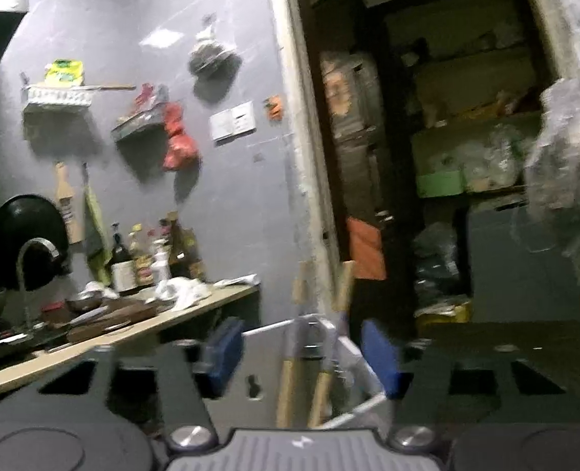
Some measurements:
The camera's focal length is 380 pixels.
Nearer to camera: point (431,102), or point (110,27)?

point (110,27)

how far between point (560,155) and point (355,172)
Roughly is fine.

roughly 1.3 m

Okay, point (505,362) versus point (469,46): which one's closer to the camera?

point (505,362)

